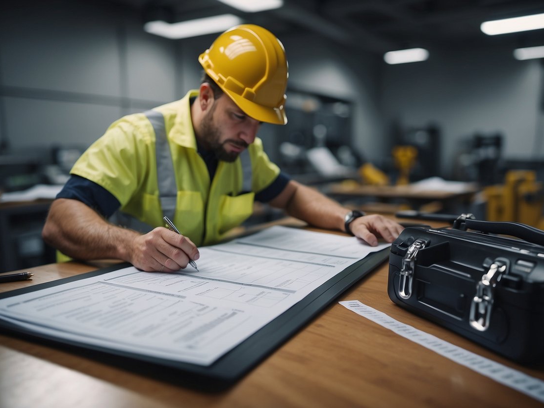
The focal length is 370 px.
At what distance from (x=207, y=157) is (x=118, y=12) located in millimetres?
3852

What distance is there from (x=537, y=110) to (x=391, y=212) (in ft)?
24.0

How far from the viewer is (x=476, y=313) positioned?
52 cm

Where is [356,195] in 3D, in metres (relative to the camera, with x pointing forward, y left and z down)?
(3.75, -0.85, -0.08)

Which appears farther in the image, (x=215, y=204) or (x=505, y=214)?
(x=505, y=214)

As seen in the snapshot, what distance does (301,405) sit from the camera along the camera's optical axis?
0.41 m

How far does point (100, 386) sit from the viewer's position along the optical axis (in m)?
0.45

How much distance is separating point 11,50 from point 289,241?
148 inches

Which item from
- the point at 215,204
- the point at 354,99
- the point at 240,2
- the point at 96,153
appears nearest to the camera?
the point at 96,153

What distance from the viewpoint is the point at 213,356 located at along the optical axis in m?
0.47

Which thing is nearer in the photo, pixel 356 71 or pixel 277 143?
pixel 277 143

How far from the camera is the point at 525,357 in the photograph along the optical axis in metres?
0.48

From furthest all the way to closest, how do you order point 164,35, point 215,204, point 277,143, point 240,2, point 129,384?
point 277,143 > point 164,35 > point 240,2 > point 215,204 > point 129,384

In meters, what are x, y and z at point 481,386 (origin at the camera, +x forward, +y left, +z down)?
(0.45, -0.25, 0.22)

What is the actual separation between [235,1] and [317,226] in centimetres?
266

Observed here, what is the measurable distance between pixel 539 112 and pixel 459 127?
1.45 meters

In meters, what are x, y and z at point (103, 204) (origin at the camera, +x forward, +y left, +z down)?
(1.09, 0.49, 0.00)

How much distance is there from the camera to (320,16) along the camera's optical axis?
14.7ft

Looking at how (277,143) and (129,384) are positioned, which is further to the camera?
(277,143)

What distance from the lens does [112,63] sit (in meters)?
4.32

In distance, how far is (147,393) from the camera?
17.1 inches

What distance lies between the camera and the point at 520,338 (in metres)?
0.47

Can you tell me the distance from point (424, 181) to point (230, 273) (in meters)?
4.24
